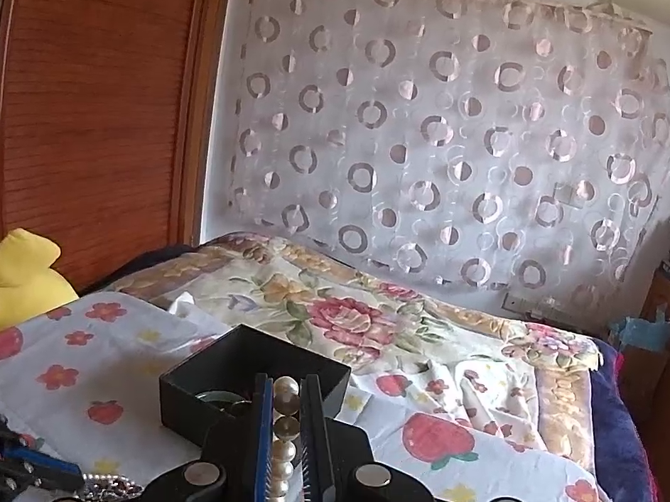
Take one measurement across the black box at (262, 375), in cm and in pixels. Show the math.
Actual size ≈ 16.6 cm
Edge pixels: (159, 399), (334, 360)
Size in pixels = √((334 - 159)² + (399 - 360)²) = 179 px
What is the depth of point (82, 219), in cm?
110.7
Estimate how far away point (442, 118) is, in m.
1.89
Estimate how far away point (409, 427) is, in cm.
42.1
